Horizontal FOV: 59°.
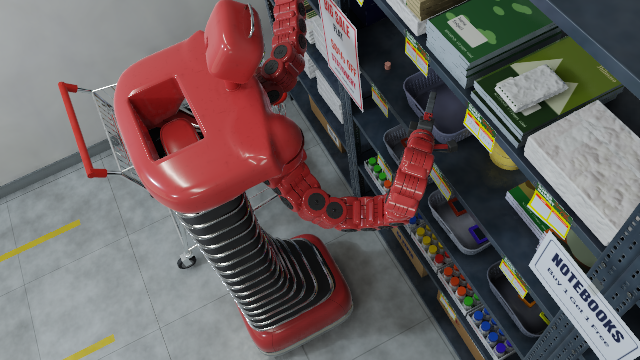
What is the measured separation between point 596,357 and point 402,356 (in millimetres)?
1365

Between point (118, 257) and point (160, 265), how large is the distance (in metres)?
0.254

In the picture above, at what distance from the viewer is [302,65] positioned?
1.846m

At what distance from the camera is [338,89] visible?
8.026 ft

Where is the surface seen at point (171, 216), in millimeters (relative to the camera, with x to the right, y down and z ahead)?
(-793, 195, 3032)

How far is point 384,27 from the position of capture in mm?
2059

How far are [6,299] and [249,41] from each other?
249.2 cm

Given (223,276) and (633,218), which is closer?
(633,218)

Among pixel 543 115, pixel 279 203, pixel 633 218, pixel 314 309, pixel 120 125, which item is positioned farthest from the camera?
pixel 279 203

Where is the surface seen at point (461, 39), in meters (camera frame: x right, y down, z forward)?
(0.330, -0.328, 1.324)

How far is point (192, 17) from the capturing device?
307.8 cm

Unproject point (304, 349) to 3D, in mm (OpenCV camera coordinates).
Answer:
(-75, 816, 2733)

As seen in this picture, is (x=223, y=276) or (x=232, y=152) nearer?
(x=232, y=152)

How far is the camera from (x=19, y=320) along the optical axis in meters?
2.982

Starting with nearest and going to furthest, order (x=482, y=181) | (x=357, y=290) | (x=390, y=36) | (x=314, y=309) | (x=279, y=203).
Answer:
(x=482, y=181) → (x=390, y=36) → (x=314, y=309) → (x=357, y=290) → (x=279, y=203)

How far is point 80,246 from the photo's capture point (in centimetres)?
317.7

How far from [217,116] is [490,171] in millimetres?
817

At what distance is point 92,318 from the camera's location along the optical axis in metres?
2.942

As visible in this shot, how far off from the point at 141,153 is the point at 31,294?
2.049m

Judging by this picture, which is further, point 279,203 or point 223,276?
point 279,203

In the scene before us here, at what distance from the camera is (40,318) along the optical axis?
9.760 feet

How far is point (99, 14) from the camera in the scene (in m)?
2.815

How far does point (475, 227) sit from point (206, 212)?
37.66 inches
